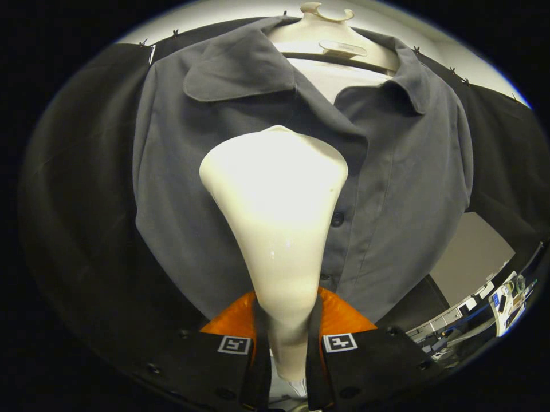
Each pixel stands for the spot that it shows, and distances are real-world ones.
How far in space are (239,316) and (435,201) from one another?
0.950 feet

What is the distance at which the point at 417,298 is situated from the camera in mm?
295

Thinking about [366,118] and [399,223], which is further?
[399,223]

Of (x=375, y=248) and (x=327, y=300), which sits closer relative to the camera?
(x=327, y=300)

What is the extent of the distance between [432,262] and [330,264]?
0.695ft

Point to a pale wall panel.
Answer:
(469, 258)

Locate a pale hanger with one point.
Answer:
(338, 49)

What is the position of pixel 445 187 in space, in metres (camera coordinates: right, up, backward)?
(0.252, 0.035, -0.192)

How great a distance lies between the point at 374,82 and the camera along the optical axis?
0.455ft

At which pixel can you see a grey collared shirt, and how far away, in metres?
(408,171), 0.182 metres

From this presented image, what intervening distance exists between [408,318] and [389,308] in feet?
0.484

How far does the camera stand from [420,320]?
0.903 ft

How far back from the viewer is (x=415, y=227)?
0.214 meters

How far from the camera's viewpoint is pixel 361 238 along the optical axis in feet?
0.681

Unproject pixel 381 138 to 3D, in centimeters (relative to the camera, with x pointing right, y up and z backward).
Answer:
(11.0, 8.3, -16.3)

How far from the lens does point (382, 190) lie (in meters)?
0.187

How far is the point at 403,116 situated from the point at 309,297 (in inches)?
8.90

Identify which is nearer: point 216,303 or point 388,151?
point 388,151

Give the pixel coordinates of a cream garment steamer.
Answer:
[274, 194]

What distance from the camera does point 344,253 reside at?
0.698 ft

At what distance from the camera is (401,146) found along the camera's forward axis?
0.165 meters
